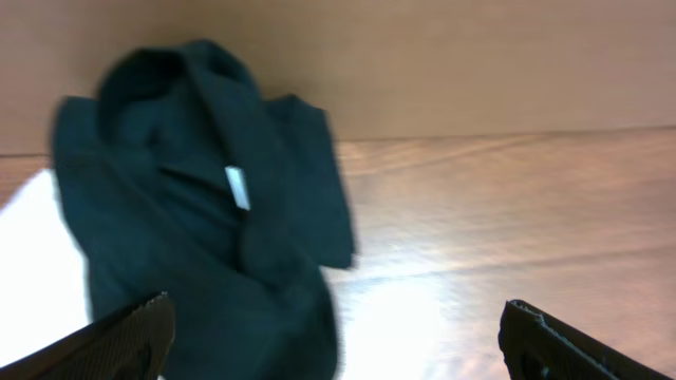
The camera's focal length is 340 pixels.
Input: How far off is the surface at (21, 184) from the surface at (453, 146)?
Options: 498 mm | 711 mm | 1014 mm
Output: 498 mm
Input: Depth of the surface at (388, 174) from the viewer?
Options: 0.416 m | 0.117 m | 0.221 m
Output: 0.416 m
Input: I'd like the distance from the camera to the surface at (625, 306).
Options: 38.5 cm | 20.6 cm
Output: 38.5 cm
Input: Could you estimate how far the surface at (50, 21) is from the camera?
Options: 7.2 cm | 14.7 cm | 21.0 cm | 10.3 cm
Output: 21.0 cm
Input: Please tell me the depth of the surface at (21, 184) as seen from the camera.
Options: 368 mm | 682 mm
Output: 368 mm
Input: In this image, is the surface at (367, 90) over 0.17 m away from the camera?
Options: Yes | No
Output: Yes
